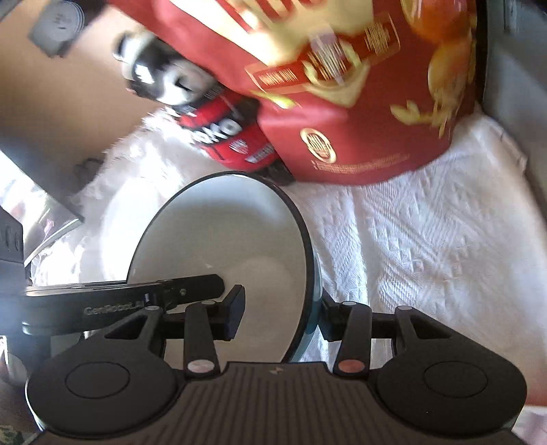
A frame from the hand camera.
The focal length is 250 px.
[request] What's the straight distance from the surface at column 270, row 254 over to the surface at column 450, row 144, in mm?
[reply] 244 millimeters.
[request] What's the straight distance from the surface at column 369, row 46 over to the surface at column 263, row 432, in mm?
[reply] 190 millimeters.
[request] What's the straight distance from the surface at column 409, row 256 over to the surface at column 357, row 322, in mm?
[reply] 167 millimeters.
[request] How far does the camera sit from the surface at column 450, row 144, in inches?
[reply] 8.9 inches.
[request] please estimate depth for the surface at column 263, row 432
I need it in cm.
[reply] 3.6 centimeters.
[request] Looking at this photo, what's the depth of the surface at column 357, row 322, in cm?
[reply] 7.9 centimeters.
